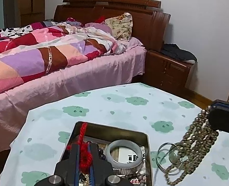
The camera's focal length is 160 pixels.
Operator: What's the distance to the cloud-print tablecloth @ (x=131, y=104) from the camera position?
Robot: Close to 46.2 cm.
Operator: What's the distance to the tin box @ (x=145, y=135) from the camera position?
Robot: Close to 30.5 cm.
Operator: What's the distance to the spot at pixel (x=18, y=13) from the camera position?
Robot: Close to 244.8 cm.
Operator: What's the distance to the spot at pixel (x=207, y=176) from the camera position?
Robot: Close to 27.4 cm.
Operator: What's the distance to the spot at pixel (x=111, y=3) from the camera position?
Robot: Close to 199.3 cm.
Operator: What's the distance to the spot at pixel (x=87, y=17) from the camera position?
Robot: Close to 216.1 cm.
